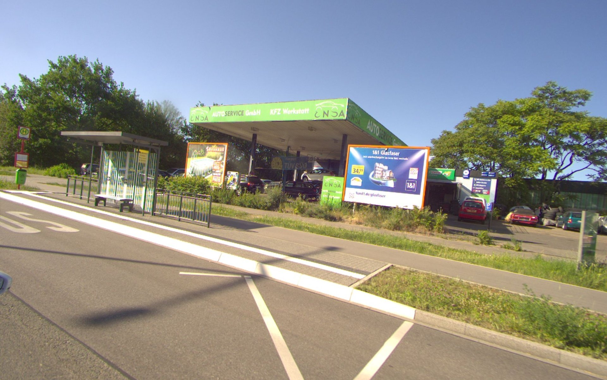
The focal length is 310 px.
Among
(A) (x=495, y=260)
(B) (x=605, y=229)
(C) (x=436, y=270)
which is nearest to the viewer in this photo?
(C) (x=436, y=270)

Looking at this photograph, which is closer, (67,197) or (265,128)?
(67,197)

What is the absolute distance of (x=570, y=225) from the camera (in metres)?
22.5

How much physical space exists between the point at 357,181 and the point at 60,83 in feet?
118

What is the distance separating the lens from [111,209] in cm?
1196

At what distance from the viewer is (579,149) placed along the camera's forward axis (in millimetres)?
30638

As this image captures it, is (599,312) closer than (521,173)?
Yes

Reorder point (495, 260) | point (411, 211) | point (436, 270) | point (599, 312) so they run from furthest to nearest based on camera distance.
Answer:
1. point (411, 211)
2. point (495, 260)
3. point (436, 270)
4. point (599, 312)

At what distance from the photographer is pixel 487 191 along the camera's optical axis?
1134 inches

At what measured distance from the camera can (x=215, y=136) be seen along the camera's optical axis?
4665 centimetres

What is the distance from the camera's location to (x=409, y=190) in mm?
13988

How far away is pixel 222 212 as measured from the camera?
568 inches

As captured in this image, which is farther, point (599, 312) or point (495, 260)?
point (495, 260)

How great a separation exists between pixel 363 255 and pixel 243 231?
3.95 metres

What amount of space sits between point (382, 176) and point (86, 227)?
37.9 feet

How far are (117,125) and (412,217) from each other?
3824 centimetres

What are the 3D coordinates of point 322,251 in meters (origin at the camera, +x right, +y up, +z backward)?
(0.45, -1.28, -7.85)

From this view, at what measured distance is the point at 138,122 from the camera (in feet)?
122

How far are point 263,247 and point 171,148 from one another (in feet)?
117

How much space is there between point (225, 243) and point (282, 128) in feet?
49.2

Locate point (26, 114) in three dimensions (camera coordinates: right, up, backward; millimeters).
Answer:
(-28367, 8252, -31801)

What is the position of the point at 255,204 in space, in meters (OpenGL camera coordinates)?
(-2.74, -0.31, -17.34)

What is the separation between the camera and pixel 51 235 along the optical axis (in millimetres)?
7168
